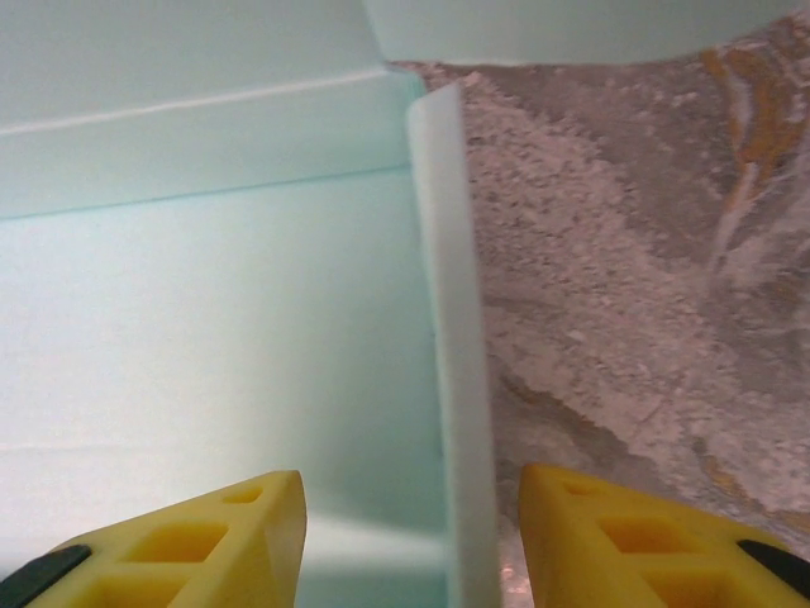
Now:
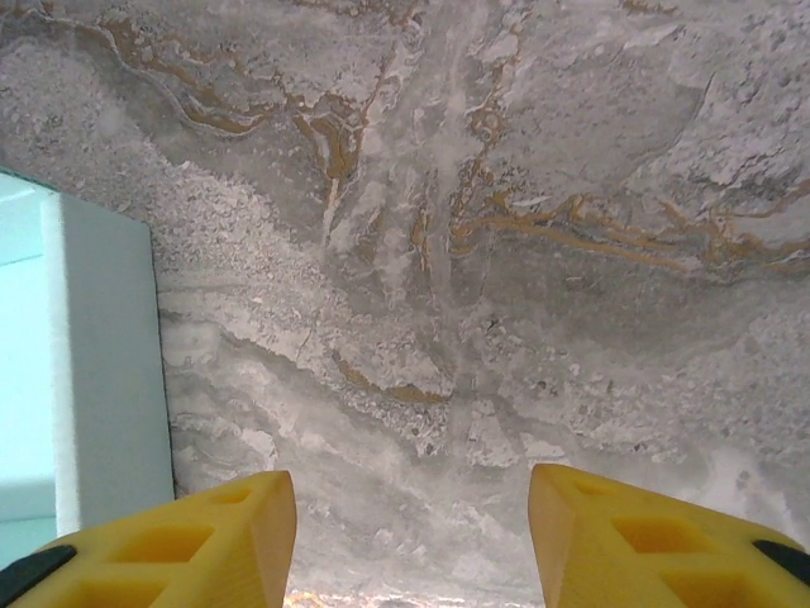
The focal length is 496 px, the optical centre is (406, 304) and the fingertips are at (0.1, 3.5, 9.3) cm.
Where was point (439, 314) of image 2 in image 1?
out of view
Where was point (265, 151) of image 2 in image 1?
[629, 87]
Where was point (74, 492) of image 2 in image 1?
out of view
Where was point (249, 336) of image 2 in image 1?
[553, 389]
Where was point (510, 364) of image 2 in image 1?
out of view
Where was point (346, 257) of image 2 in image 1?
[747, 298]
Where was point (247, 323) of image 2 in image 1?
[552, 369]
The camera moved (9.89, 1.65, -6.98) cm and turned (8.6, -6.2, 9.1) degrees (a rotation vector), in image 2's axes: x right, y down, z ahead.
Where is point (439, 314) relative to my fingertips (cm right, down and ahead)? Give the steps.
Match in image 1: out of view, so can't triangulate
Estimated depth ~ 15.2 cm
Right of the camera = (x - centre x) * depth / focal length = (439 - 406) * 15.2 / 496 = 1.0 cm
Down from the camera = (y - centre y) * depth / focal length = (314 - 304) * 15.2 / 496 = 0.3 cm
From the fingertips = (right, down, depth) - fingertips = (1.0, 0.3, 15.2) - (0.1, 3.5, 9.3) = (0.9, -3.2, 5.9) cm
Is that point where the fingertips would close? no
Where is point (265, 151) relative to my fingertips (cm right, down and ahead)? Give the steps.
Match in image 1: (629, 87)
Lens distortion: small
With the camera's turn undone = (629, 87) rotated by (-8.6, 6.2, -9.1) degrees = (649, 126)
Parallax in x = 649 - 265 = 384 px
Pixels from centre = 649 - 406 = 243 px
Depth = (focal length * move right - pixels from centre * move ahead) / parallax = (496 * 9.89 - 243 * (-6.98)) / 384 = (4905.44 - (-1696.14)) / 384 = 6601.58 / 384 = 17.2 cm
Right of the camera = (x - centre x) * depth / focal length = (265 - 406) * 17.2 / 496 = -4.9 cm
Down from the camera = (y - centre y) * depth / focal length = (151 - 304) * 17.2 / 496 = -5.3 cm
From the fingertips = (right, down, depth) - fingertips = (-4.9, -5.3, 17.2) - (0.1, 3.5, 9.3) = (-5.0, -8.8, 7.9) cm
Is that point where the fingertips would close? no
